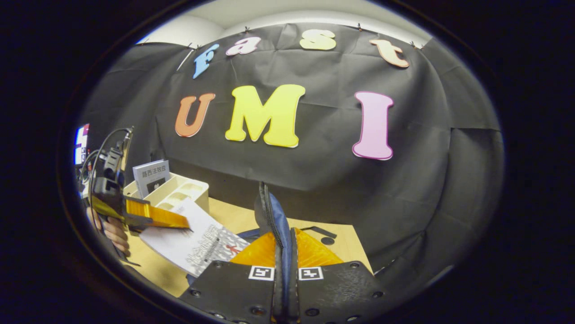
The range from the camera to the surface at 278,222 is 13.0 cm.
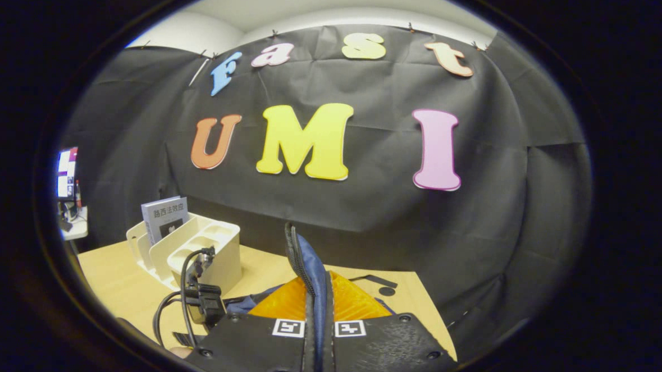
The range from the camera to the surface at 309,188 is 62.8 cm.
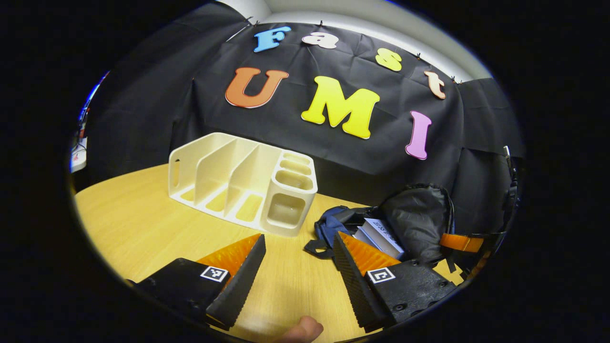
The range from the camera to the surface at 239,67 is 56.1 cm.
